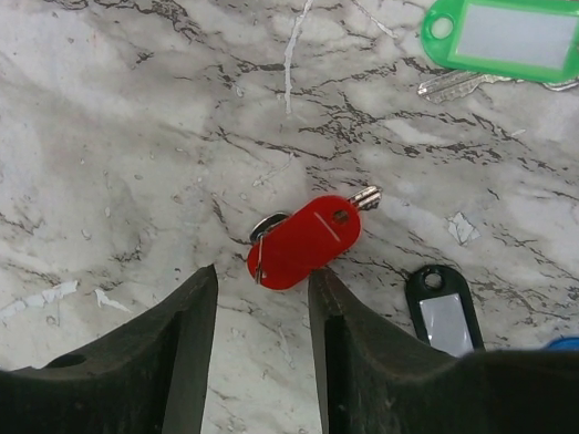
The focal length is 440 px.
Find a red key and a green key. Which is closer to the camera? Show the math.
Red key: at (304, 244), depth ≈ 16.1 cm
Green key: at (513, 34), depth ≈ 12.5 cm
Depths: 12.5 < 16.1
Closer to the camera: green key
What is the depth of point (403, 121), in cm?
14.4
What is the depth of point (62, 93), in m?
0.177
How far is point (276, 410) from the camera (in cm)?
19.5
